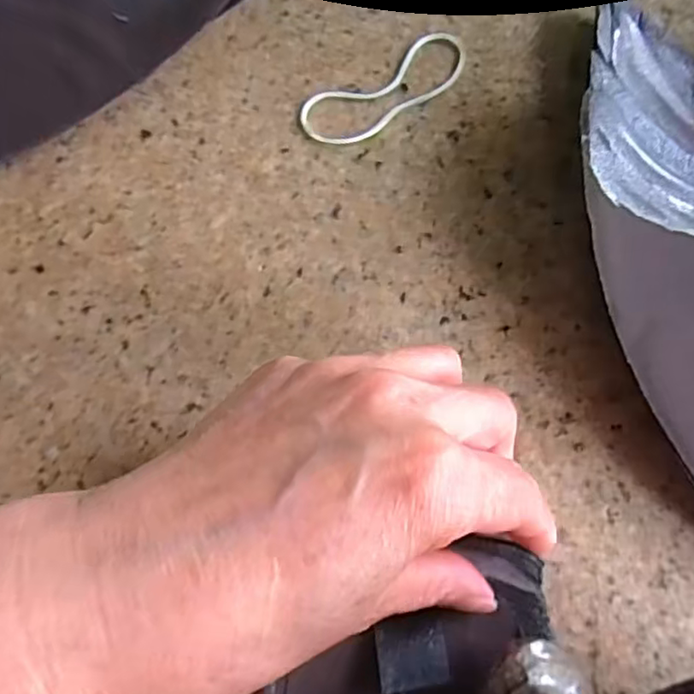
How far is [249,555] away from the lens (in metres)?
0.116

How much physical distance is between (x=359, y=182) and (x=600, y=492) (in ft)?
0.435

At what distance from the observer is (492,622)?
18.6cm

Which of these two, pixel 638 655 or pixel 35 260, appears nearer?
pixel 638 655

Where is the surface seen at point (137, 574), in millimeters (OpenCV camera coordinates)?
(-40, 43, 115)

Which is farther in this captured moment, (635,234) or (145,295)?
(145,295)

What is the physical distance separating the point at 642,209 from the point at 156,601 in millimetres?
172

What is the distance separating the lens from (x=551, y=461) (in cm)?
19.8

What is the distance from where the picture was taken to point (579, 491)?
0.197 metres

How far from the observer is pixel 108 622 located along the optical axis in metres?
0.111

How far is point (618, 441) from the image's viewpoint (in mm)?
199

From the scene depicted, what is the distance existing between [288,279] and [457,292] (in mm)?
58

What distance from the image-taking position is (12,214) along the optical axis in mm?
215

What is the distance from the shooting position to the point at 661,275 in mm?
187

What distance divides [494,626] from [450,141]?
16.3 centimetres

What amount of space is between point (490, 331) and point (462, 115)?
80 mm

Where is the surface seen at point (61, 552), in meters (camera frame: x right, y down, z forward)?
(-0.056, 0.040, 0.119)

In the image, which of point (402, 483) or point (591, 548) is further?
point (591, 548)

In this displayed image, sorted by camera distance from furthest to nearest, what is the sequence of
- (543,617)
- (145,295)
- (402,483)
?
(145,295), (543,617), (402,483)

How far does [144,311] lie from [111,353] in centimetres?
1.8

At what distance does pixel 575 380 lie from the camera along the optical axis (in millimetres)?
203

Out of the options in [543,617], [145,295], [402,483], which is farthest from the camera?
[145,295]

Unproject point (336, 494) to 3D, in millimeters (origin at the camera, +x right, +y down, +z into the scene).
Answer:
(-2, 29, 120)
